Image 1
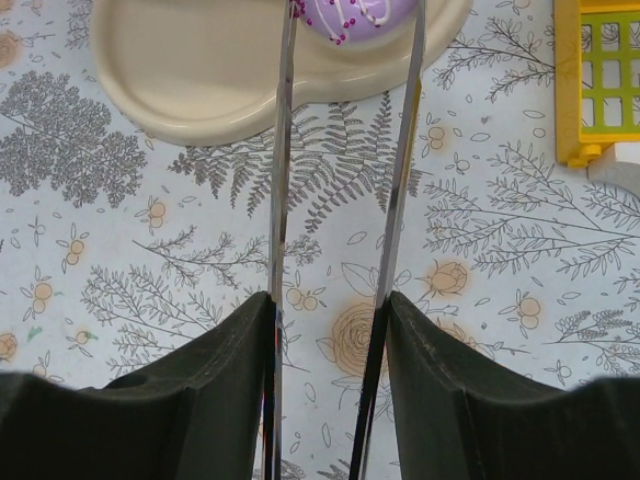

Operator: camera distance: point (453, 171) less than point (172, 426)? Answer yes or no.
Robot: No.
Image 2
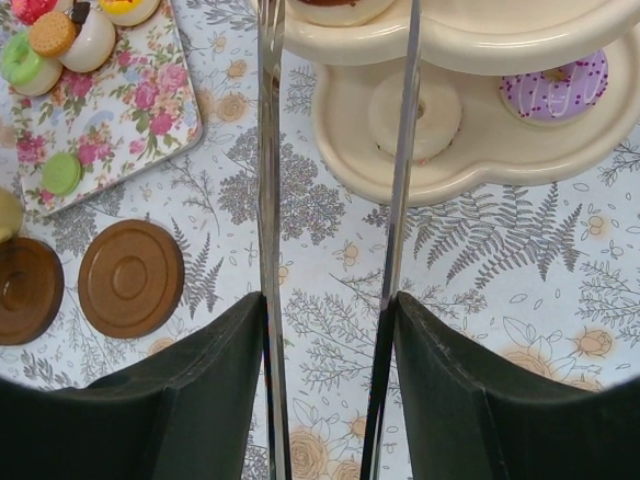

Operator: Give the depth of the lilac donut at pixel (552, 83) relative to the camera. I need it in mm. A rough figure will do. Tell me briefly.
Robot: About 286 millimetres from the camera.
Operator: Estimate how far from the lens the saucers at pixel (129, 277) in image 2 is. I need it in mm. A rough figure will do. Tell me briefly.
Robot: 400 millimetres or so.
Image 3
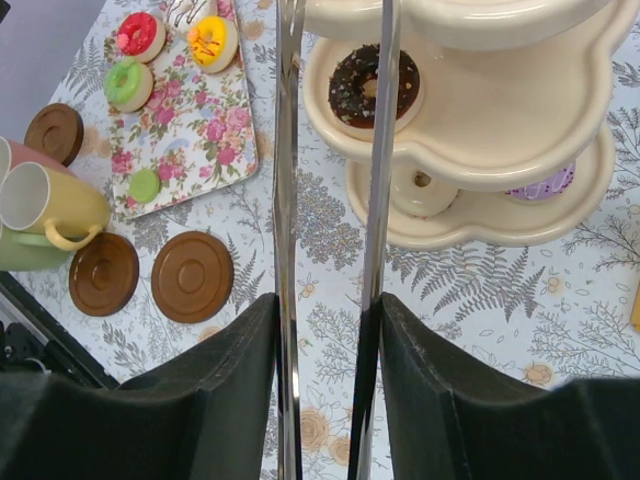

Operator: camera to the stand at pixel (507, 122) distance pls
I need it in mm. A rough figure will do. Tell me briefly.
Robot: I'd say 288 millimetres.
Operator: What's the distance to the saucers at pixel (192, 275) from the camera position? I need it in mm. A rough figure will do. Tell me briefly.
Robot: Somewhere near 512 millimetres.
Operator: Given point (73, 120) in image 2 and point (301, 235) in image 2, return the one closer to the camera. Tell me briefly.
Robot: Point (301, 235) in image 2 sits closer.
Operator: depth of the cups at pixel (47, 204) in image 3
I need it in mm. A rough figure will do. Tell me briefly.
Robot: Roughly 487 millimetres.
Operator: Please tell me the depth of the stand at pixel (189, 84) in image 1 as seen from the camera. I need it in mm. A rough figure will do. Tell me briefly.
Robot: Somewhere near 279 millimetres.
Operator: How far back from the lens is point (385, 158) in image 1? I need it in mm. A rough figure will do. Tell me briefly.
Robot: Its depth is about 252 millimetres.
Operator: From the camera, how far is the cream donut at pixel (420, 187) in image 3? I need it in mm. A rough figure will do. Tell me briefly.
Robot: 409 millimetres from the camera.
